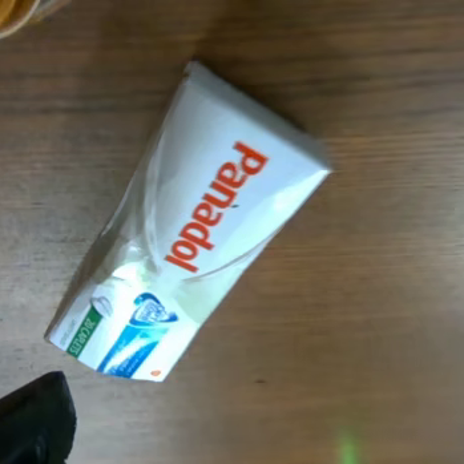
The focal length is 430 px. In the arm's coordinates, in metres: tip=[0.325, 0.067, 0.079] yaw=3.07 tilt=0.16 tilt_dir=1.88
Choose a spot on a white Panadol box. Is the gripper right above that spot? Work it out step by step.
White Panadol box: at (233, 170)
Where the gripper would land: (273, 239)
Offset right in the image ≈ -0.012 m
Offset up in the image ≈ 0.026 m
Image right, in the arm's axes = (cos(yaw), sin(yaw)) = (cos(3.07), sin(3.07)) = (-0.997, 0.072)
Image up, in the arm's axes = (-sin(yaw), cos(yaw)) = (-0.072, -0.997)
Move = offset right × image right + offset up × image up = -0.012 × (-0.997, 0.072) + 0.026 × (-0.072, -0.997) = (0.010, -0.027) m
Target = tip + move = (0.325, 0.067) + (0.010, -0.027) = (0.335, 0.040) m
Distance to move = √(0.010² + (-0.027)²) = 0.029 m
Lined up (within 0.02 m)? 0.029 ≥ 0.02, so no
